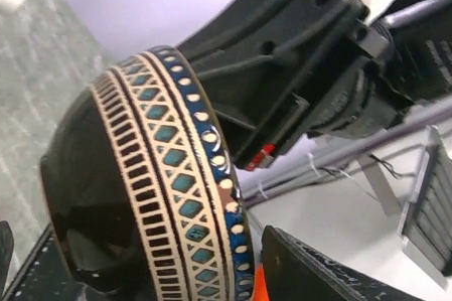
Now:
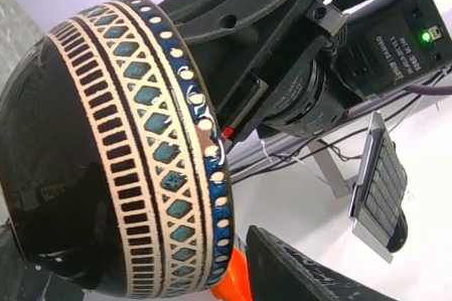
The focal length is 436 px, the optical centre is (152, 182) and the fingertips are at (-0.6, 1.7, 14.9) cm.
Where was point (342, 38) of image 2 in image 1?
[389, 52]
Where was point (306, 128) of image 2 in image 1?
[354, 133]
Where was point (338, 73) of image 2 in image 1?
[388, 80]
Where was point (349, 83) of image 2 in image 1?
[399, 88]
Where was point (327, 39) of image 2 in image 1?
[369, 58]
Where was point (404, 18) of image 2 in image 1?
out of view
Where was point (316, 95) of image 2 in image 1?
[363, 103]
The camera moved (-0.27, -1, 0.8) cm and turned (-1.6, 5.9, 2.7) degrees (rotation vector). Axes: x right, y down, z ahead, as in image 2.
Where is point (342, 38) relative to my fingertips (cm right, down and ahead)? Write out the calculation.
In image 1: (389, 52)
Lens distortion: too large to triangulate
Estimated depth ≈ 23.8 cm
Right of the camera = (x - centre x) × depth / focal length = (342 - 152) × 23.8 / 436 = 10.4 cm
Down from the camera = (y - centre y) × depth / focal length = (38 - 182) × 23.8 / 436 = -7.9 cm
Offset = (right, down, depth) - fingertips = (10.4, -7.9, 23.8) - (-0.6, 1.7, 14.9) = (11.0, -9.6, 8.9) cm
Between the fingers? no
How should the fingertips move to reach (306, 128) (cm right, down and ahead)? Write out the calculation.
In image 1: (354, 133)
Lens distortion: small
Corrected for the turn = (354, 133) rotated by (1.6, -5.9, -2.7) degrees = (300, 115)
Shift in y = 115 - 128 = -13 px
Pixels from centre = 115 - 182 = -67 px
Depth = (focal length × move down - pixels from centre × move ahead) / shift = (436 × (-1) - (-67) × 0.8) / (-13) = (-436 - (-53.6)) / (-13) = -382.4 / (-13) = 29.4 cm
Right of the camera = (x - centre x) × depth / focal length = (306 - 152) × 29.4 / 436 = 10.4 cm
Down from the camera = (y - centre y) × depth / focal length = (128 - 182) × 29.4 / 436 = -3.6 cm
Offset = (right, down, depth) - fingertips = (10.4, -3.6, 29.4) - (-0.6, 1.7, 14.9) = (11.0, -5.3, 14.5) cm
Between the fingers? no
